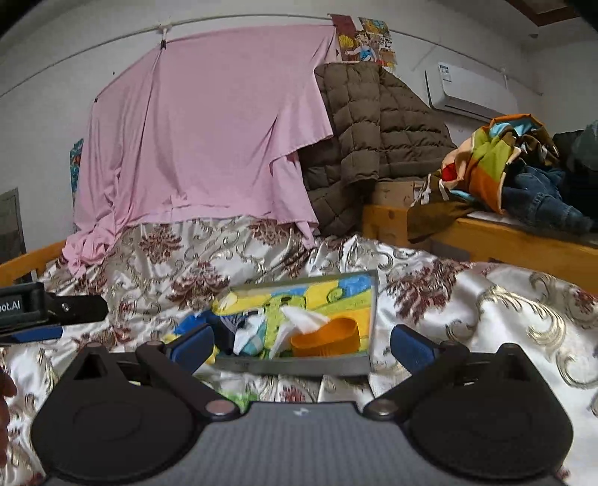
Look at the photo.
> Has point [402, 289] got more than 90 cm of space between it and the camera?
no
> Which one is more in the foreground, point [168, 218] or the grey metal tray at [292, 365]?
grey metal tray at [292, 365]
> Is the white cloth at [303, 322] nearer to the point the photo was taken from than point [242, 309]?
yes
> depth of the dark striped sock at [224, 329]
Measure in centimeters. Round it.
39
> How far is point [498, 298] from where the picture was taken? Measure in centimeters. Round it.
24
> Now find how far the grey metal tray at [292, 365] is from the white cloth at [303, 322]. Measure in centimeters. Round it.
6
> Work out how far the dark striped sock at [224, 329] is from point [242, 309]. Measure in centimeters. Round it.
21
